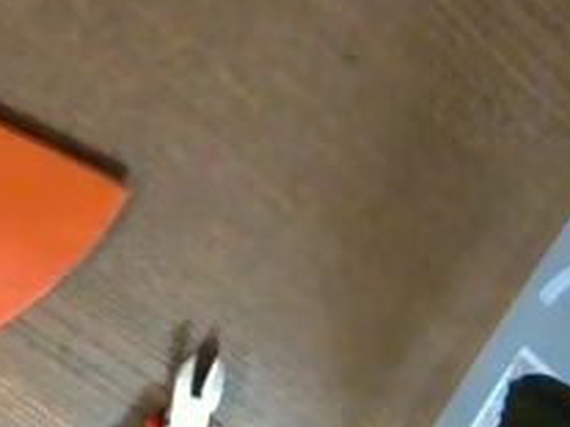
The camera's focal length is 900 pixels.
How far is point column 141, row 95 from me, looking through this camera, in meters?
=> 0.273 m.
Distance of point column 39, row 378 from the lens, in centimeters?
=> Roughly 29.3 cm.
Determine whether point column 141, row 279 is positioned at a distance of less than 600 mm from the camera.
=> Yes.
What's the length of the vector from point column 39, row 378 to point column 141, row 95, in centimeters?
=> Around 10.0 cm.
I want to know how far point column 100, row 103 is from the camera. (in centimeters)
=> 27.1 cm, roughly.
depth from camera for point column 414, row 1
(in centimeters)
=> It's roughly 28.3 cm from the lens.
